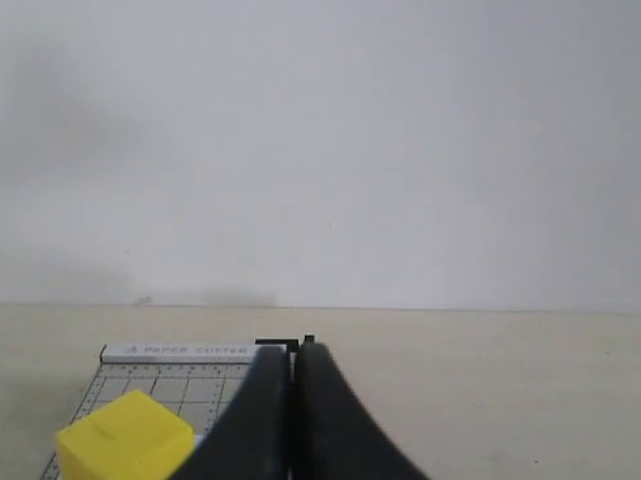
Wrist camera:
Find the depth of the surface at (328,48). Use millimeters. Digits only.
586
How far is the surface at (179,247) from where the picture was taken? Use millimeters. Digits only.
691
Let me know whether the surface at (373,346) is farther from the camera than 1000 millimeters.
no
